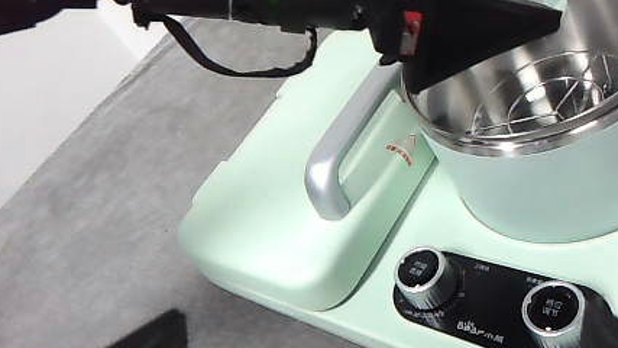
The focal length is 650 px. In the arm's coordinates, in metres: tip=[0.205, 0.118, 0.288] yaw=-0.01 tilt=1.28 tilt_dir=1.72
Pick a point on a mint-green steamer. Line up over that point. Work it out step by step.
Mint-green steamer: at (591, 174)
Going straight down, the gripper lands: below the image
Gap right in the image ~ 0.042 m
Gap up in the image ~ 0.180 m
Image right, in the arm's axes = (cos(yaw), sin(yaw)) = (cos(-0.01), sin(-0.01)) = (1.000, -0.010)
Image up, in the arm's axes = (-sin(yaw), cos(yaw)) = (0.010, 1.000)
Move = gap right * image right + gap up * image up = 0.042 * (1.000, -0.010) + 0.180 * (0.010, 1.000) = (0.044, 0.180) m
Target = tip + move = (0.205, 0.118) + (0.044, 0.180) = (0.249, 0.298) m
Distance to move = sqrt(0.044**2 + 0.180**2) = 0.185 m
Already lined up (within 0.02 m)? 0.185 >= 0.02, so no
